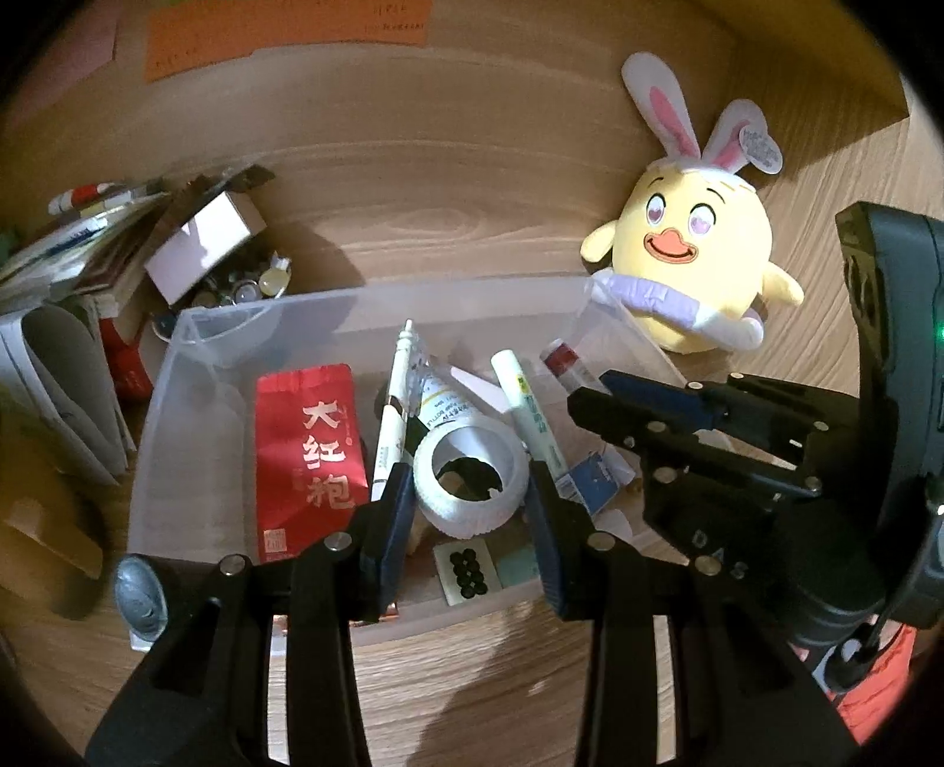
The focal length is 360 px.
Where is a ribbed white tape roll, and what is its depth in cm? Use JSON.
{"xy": [483, 438], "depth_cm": 12.2}
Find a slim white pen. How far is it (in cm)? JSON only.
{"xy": [395, 413], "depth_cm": 15.8}
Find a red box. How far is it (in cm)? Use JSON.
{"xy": [310, 462], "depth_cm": 15.4}
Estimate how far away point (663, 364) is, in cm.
18.2
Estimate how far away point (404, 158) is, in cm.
23.5
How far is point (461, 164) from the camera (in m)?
0.253
